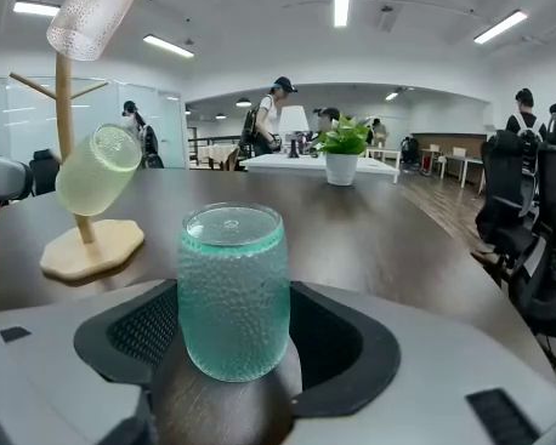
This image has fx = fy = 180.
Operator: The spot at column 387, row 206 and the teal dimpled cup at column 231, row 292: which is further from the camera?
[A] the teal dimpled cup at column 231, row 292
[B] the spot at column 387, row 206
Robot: [B]
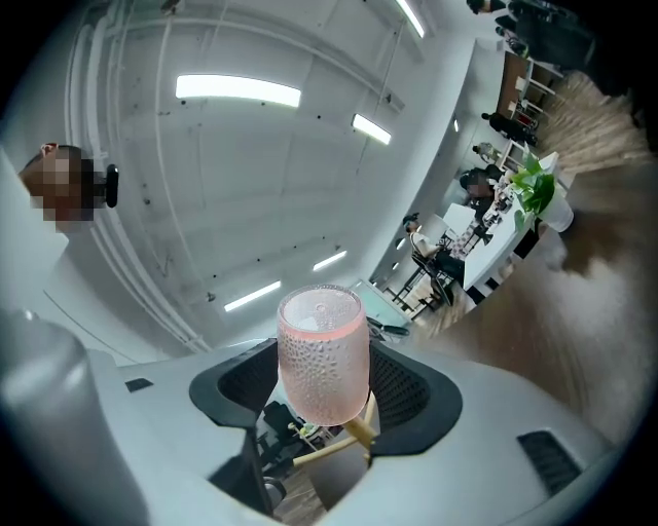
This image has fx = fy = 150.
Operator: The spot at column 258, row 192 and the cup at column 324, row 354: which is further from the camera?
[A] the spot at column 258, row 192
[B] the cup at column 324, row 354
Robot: [A]
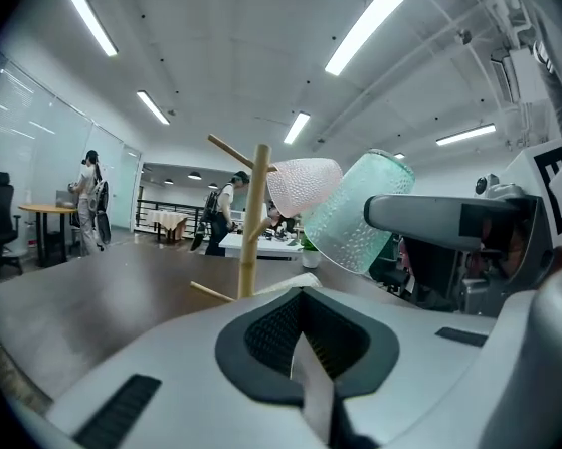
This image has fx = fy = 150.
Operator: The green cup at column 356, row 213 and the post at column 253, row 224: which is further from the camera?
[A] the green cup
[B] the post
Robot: [B]
